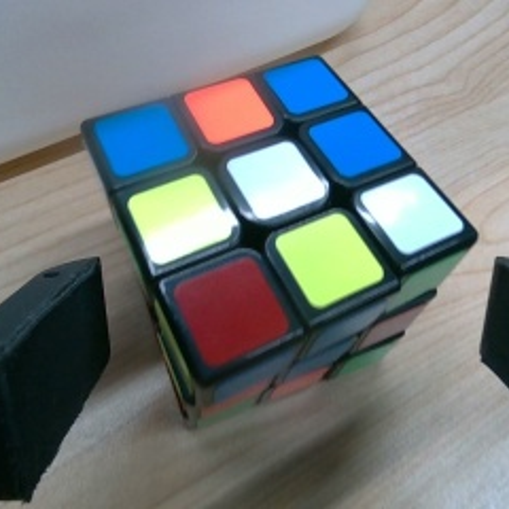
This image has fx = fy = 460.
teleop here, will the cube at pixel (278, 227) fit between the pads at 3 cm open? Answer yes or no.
no
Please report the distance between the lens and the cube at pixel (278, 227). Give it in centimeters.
approx. 8.1 cm
